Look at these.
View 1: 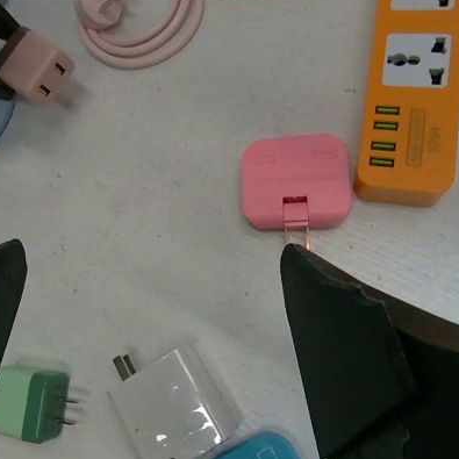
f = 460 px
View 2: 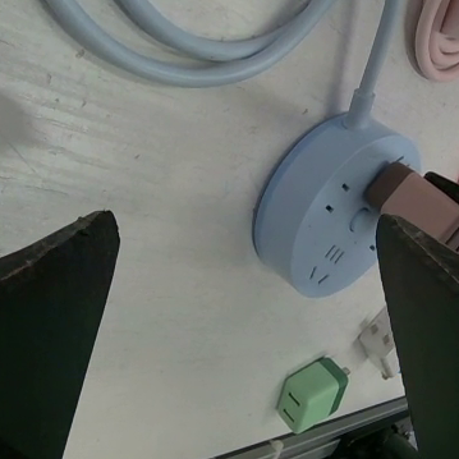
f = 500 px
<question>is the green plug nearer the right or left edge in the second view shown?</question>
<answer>right</answer>
